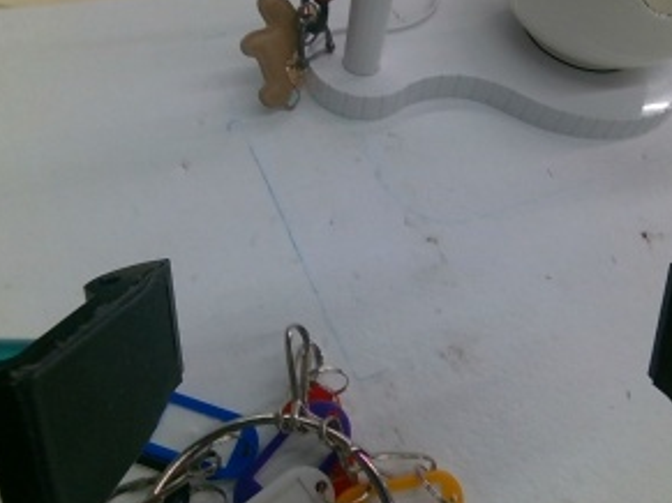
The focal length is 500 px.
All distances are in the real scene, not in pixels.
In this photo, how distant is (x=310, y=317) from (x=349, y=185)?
72 millimetres

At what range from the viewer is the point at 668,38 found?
0.24m

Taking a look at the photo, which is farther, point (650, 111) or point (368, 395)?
point (650, 111)

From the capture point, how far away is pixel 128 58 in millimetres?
273

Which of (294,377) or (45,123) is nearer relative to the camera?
(294,377)

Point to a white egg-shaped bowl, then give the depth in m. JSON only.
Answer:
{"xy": [626, 17], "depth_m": 0.232}

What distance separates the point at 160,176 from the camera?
0.776 feet

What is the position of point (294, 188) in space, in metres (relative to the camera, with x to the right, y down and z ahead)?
(-0.019, -0.030, 0.241)

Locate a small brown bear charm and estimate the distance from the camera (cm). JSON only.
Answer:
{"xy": [273, 49], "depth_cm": 25.1}

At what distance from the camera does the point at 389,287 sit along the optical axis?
8.57 inches

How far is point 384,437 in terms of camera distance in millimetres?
184

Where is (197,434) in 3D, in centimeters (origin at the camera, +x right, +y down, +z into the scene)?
(-4.8, 6.4, 17.7)

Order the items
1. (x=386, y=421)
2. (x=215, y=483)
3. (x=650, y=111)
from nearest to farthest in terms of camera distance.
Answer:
(x=215, y=483), (x=386, y=421), (x=650, y=111)

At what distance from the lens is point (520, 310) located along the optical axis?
0.22 metres

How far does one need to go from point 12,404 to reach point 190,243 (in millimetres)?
166

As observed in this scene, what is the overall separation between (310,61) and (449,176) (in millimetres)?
95

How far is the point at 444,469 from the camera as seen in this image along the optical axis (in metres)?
0.18

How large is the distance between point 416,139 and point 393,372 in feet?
0.42

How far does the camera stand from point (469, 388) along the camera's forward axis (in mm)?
197

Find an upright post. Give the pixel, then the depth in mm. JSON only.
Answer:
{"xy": [366, 21], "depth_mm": 242}
